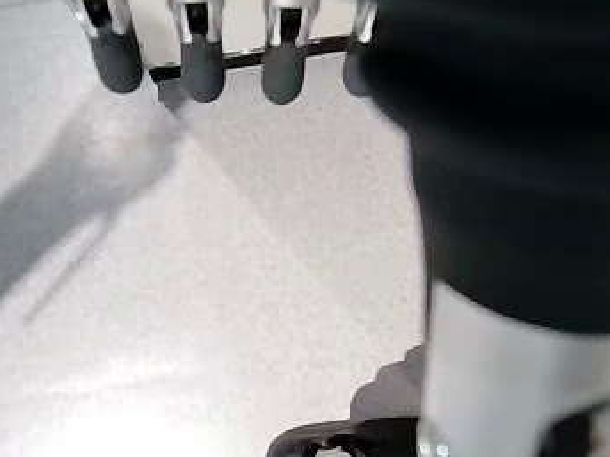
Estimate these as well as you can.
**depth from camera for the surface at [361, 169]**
Its depth is about 568 mm.

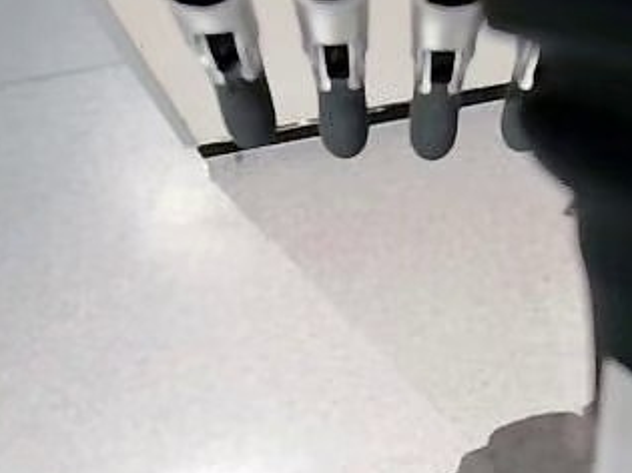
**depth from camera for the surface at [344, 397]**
Its depth is about 525 mm.

